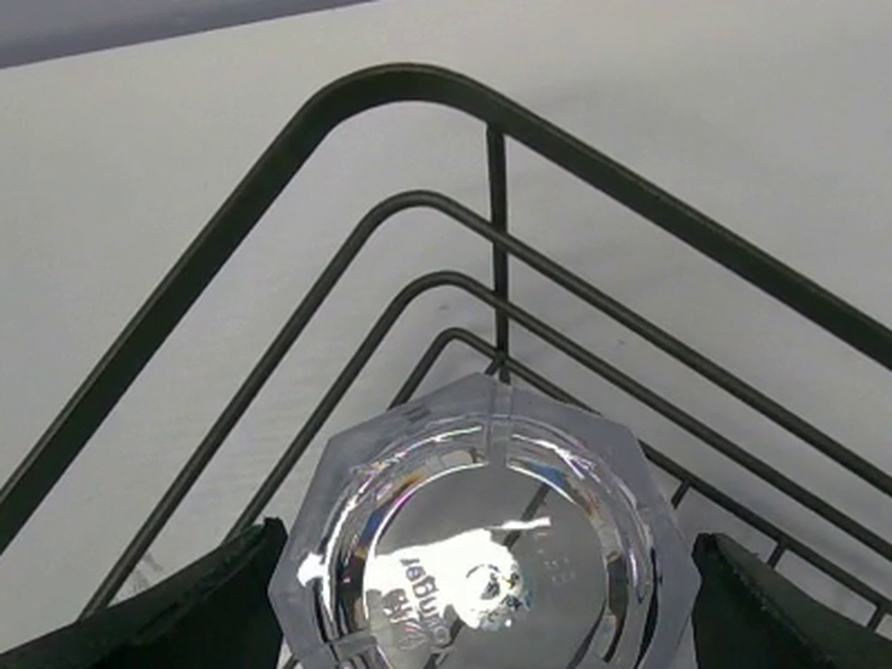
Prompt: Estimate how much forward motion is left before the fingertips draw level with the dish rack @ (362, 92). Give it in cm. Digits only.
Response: 6

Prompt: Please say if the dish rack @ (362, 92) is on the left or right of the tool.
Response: left

